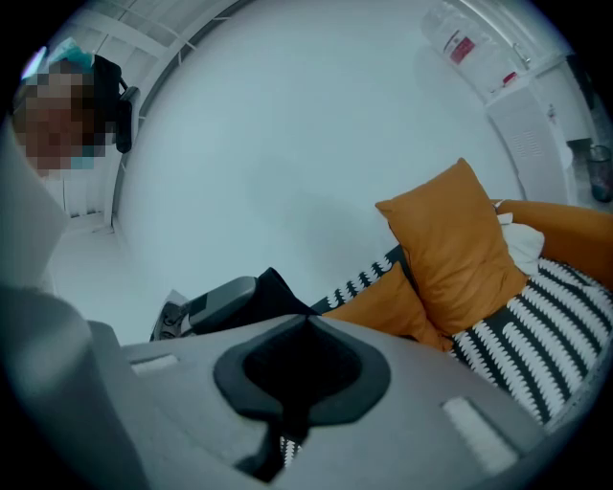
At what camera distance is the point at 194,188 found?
28.41 inches

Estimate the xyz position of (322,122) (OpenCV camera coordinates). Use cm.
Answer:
(7.9, -52.6, 51.3)

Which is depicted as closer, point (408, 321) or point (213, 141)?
point (408, 321)

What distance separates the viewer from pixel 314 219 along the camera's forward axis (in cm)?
62.6

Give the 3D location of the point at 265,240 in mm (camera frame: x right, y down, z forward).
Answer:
(-190, -18, 702)

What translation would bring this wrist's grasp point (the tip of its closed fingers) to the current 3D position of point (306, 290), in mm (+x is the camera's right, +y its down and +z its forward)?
(22, 184, 612)

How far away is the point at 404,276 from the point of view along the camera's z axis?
458 millimetres

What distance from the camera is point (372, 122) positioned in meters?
0.468

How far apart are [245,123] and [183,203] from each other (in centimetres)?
63.5

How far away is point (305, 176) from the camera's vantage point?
589 mm

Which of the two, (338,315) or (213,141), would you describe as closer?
(338,315)

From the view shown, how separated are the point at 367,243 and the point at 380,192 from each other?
0.223m

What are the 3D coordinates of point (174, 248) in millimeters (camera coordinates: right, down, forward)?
(-990, 31, 886)

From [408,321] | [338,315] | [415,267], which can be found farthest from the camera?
[338,315]

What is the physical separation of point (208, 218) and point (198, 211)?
95 mm

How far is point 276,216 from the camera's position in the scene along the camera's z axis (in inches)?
26.03

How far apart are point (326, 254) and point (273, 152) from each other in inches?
20.78

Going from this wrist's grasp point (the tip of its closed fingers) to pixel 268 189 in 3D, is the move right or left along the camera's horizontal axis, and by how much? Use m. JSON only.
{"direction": "left", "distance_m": 0.158}

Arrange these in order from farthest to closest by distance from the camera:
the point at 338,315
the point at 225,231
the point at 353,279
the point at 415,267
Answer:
the point at 225,231, the point at 353,279, the point at 338,315, the point at 415,267

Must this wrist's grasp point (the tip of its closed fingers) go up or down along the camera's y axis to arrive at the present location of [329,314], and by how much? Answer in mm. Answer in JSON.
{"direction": "down", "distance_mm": 246}

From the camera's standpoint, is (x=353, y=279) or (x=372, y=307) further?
(x=353, y=279)

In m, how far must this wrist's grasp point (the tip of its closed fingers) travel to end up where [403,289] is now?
0.498

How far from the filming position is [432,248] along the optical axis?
1.255 feet

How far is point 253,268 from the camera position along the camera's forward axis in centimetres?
76.0

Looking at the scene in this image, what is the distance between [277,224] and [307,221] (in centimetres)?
14.8

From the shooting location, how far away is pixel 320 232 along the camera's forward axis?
2.079 ft

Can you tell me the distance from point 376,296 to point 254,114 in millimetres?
985
